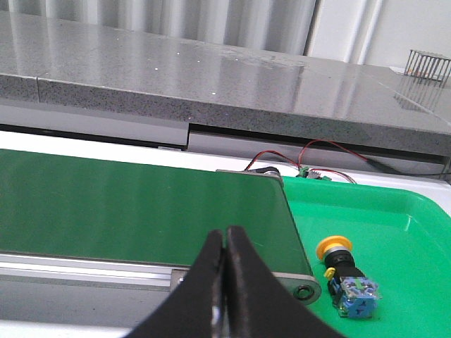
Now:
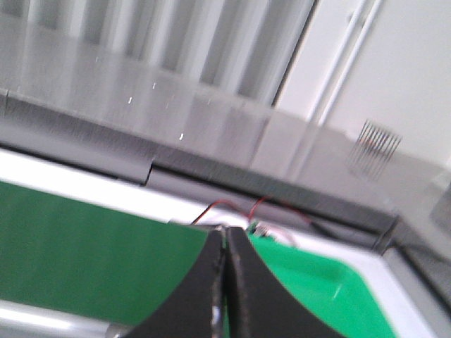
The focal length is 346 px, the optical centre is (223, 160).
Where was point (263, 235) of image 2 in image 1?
[317, 178]
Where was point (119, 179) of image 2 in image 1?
[160, 147]
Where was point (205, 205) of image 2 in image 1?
[250, 158]
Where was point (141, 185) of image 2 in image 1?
[182, 150]
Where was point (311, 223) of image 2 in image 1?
[367, 161]
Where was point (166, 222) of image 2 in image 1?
[214, 171]
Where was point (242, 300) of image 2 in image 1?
on the gripper
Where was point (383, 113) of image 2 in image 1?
[430, 38]
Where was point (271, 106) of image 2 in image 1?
[303, 56]
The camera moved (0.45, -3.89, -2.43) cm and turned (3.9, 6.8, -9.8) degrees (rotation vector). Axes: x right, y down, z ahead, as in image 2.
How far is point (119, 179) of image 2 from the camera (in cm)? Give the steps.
Same point in image 1: (160, 147)
Lens distortion: small
Without the rotation = (160, 147) rotated by (-3.9, -6.8, 9.8) degrees = (118, 156)
Disparity in y = 156 − 179 = -23 px
Pixels from centre = 156 − 160 = -4 px
Depth = (focal length × move down − pixels from centre × move ahead) / disparity = (346 × (-3.89) − (-4) × (-2.43)) / (-23) = (-1345.94 − 9.72) / (-23) = -1355.66 / (-23) = 58.9 cm
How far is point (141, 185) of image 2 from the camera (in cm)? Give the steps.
Same point in image 1: (182, 150)
Lens distortion: small
Without the rotation = (182, 150) rotated by (-3.9, -6.8, 9.8) degrees = (140, 163)
Disparity in y = 163 − 185 = -22 px
Pixels from centre = 163 − 160 = 3 px
Depth = (focal length × move down − pixels from centre × move ahead) / disparity = (346 × (-3.89) − 3 × (-2.43)) / (-22) = (-1345.94 − (-7.29)) / (-22) = -1338.65 / (-22) = 60.8 cm
